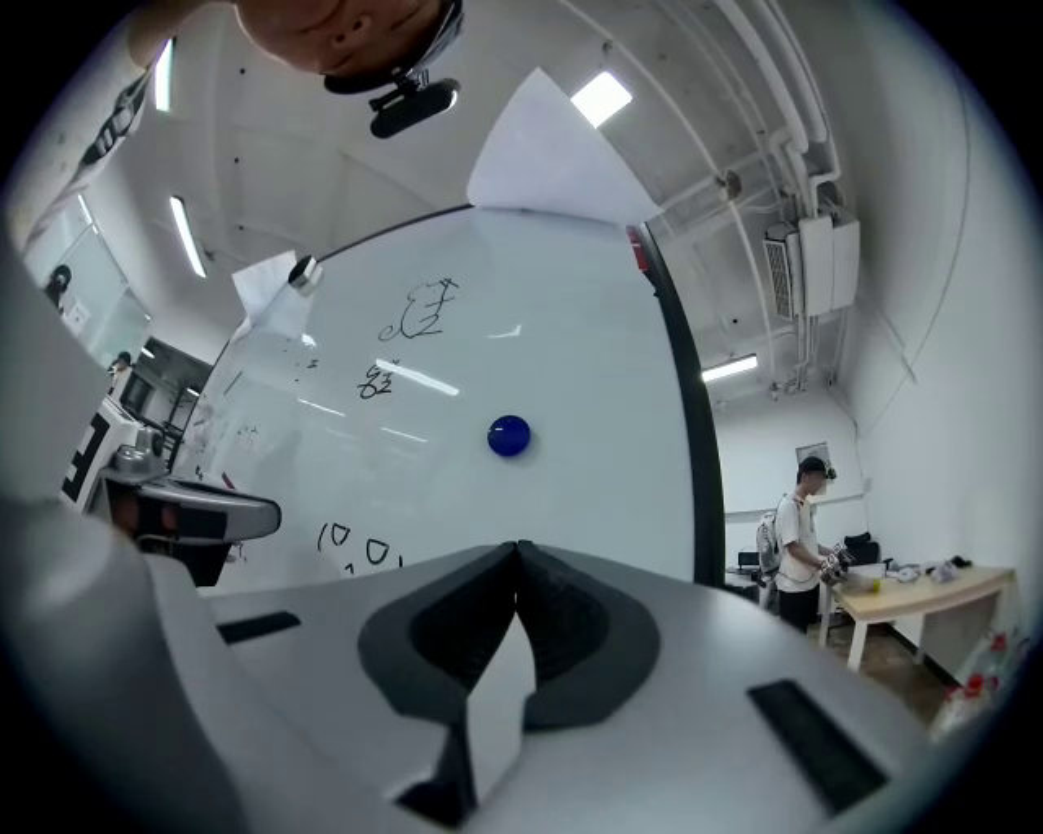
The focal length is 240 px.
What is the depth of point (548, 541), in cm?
13.8
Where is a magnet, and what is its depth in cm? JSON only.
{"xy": [509, 435], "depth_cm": 16.3}
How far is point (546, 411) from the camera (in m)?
0.175
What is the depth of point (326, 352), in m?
0.272
